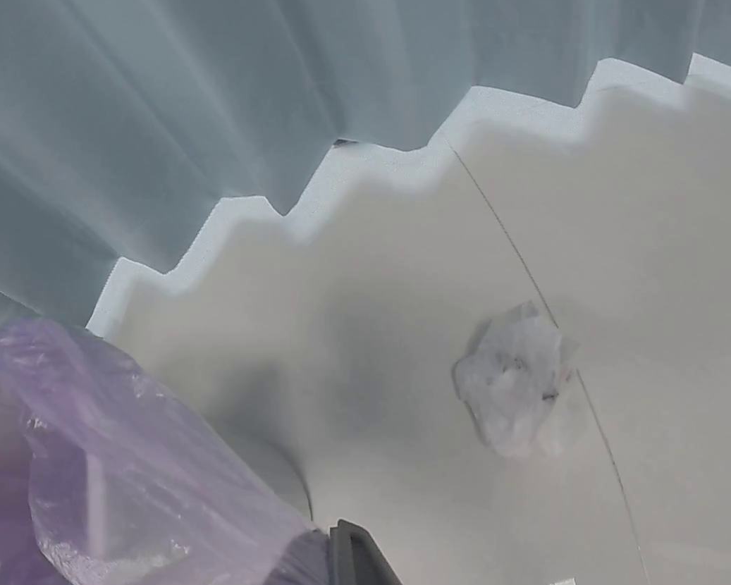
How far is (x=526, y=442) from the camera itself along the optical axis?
0.805ft

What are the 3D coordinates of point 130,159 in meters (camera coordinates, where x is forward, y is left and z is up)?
(0.366, 0.266, 0.162)

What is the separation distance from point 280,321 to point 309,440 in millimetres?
134

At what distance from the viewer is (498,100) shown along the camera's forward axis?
435 millimetres

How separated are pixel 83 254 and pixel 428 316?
1.644 feet

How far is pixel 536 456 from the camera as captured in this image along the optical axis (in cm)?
24.1

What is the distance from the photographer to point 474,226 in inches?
14.29

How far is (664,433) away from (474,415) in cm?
15.1

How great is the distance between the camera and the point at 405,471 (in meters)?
0.272

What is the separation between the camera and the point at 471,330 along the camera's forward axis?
31.3 cm

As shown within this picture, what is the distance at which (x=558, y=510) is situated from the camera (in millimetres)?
219

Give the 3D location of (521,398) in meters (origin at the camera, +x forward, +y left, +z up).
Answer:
(0.242, -0.112, -0.072)

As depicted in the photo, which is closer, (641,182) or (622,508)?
(622,508)

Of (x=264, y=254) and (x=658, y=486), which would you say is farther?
(x=264, y=254)

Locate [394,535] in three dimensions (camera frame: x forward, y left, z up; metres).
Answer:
(0.248, -0.026, -0.189)

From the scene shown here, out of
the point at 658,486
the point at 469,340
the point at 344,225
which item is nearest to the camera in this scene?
the point at 658,486

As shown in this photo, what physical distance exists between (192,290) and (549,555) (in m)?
0.484

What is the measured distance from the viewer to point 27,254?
0.380m

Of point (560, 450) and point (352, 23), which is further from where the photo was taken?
point (352, 23)

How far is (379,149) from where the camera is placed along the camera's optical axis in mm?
459

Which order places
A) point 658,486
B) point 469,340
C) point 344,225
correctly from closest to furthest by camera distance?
point 658,486, point 469,340, point 344,225

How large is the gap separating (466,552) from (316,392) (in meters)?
0.190

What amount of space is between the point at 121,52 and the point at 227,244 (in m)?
0.265
